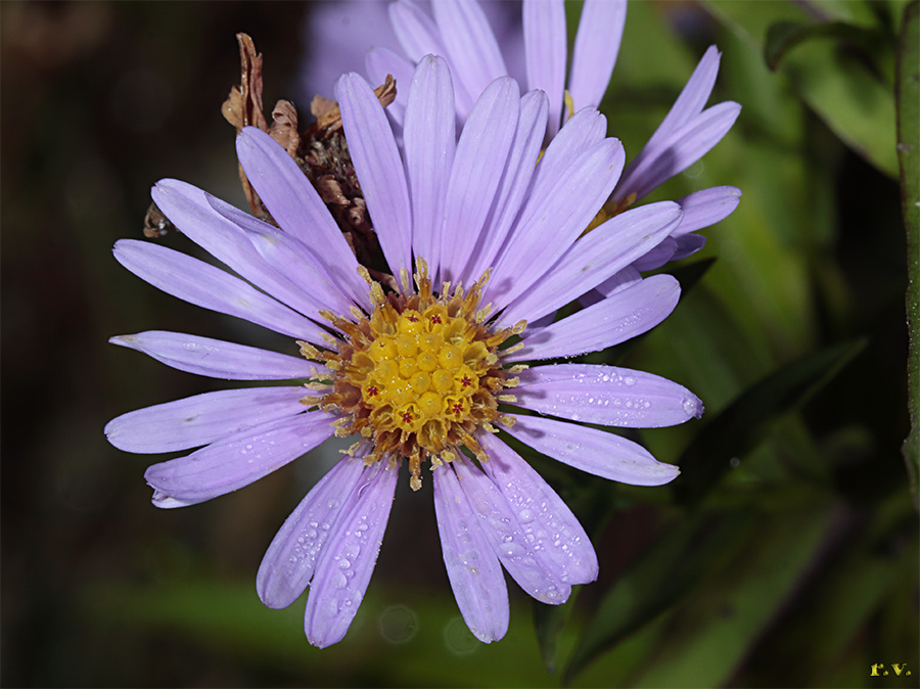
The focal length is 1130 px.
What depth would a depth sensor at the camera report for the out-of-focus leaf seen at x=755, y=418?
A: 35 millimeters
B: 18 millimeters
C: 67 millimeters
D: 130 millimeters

C

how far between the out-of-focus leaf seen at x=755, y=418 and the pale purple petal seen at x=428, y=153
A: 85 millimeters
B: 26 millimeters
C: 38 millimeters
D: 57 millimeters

B

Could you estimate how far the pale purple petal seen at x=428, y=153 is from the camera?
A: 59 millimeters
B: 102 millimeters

A

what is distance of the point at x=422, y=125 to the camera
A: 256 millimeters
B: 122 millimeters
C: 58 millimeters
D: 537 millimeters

C

